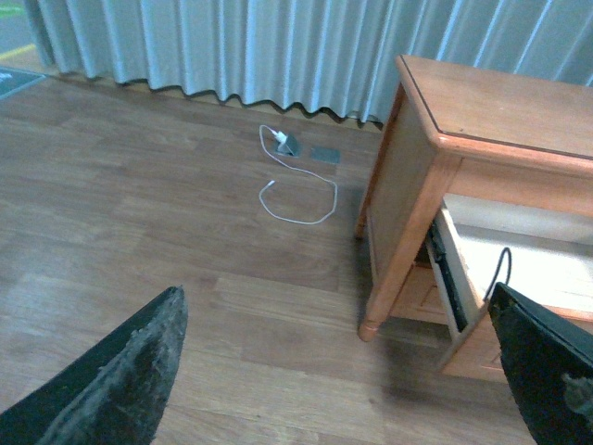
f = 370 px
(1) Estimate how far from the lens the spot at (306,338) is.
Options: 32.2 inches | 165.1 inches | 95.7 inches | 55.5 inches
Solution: 32.2 inches
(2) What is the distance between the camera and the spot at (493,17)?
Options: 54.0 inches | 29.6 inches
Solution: 54.0 inches
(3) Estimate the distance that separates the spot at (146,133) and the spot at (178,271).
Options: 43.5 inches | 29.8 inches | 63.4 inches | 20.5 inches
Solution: 29.8 inches
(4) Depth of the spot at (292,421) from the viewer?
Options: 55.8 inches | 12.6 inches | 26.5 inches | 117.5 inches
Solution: 26.5 inches
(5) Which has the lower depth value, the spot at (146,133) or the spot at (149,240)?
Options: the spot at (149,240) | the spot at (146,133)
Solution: the spot at (149,240)
